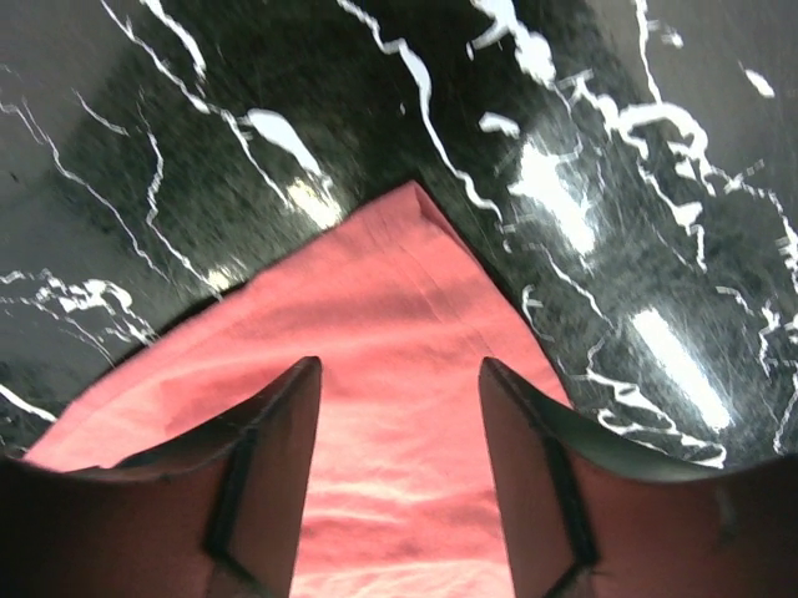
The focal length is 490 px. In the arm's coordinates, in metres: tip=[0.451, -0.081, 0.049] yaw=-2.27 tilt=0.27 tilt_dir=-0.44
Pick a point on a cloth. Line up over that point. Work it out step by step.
Cloth: at (387, 298)
Spot straight below the gripper: (406, 297)
Error right in the image ≈ -0.008 m
Error up in the image ≈ 0.000 m
Image right, in the arm's axes = (cos(yaw), sin(yaw)) = (cos(-2.27), sin(-2.27)) = (-0.644, -0.765)
Image up, in the arm's axes = (-sin(yaw), cos(yaw)) = (0.765, -0.644)
Move = error right * image right + error up * image up = -0.008 * (-0.644, -0.765) + 0.000 * (0.765, -0.644) = (0.005, 0.006) m
New position = tip + move = (0.451, -0.081) + (0.005, 0.006) = (0.456, -0.075) m
Length of the move = sqrt(0.005^2 + 0.006^2) = 0.008 m
Lined up before moving (within 0.02 m)? 0.008 < 0.02, so yes
